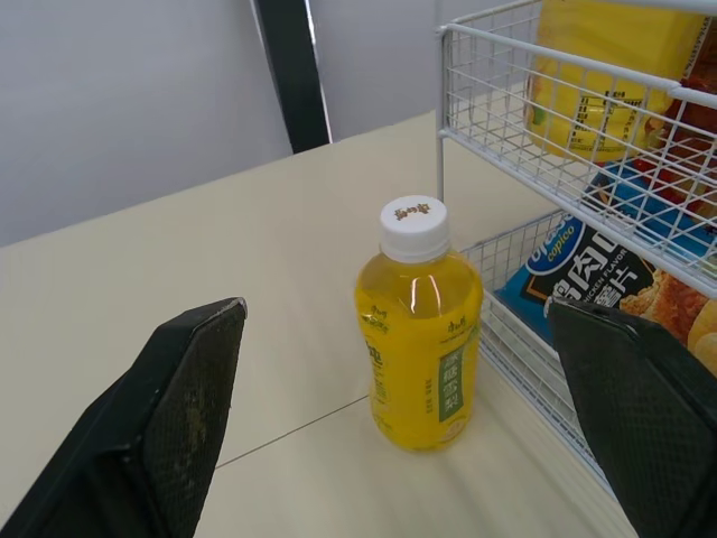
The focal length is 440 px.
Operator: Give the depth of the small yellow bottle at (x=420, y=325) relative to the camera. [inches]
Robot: Roughly 7.6 inches.
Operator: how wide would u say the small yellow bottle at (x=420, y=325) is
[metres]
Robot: Maybe 0.057 metres.
